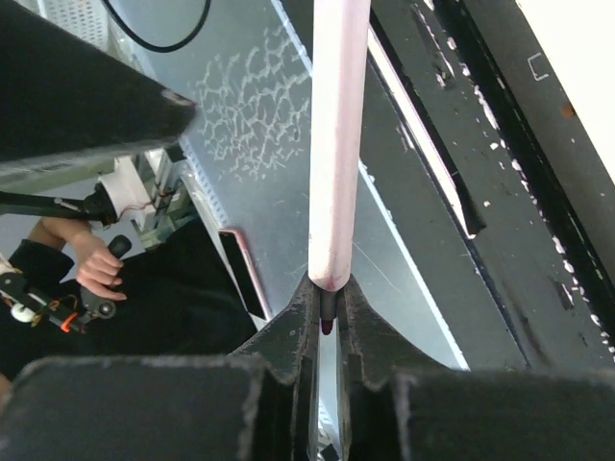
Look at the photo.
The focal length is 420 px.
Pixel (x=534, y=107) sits 22.3 cm from the camera.
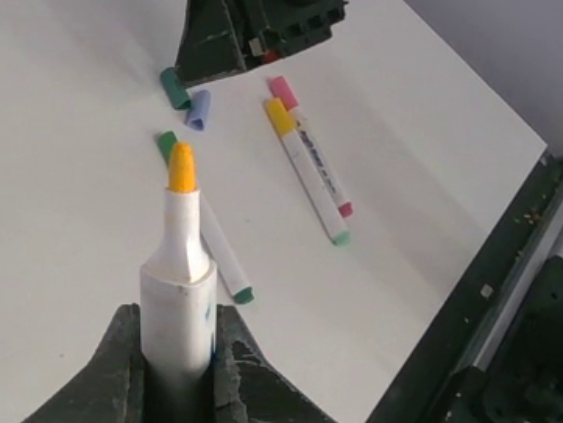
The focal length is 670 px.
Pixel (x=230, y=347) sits 11.2 cm from the camera.
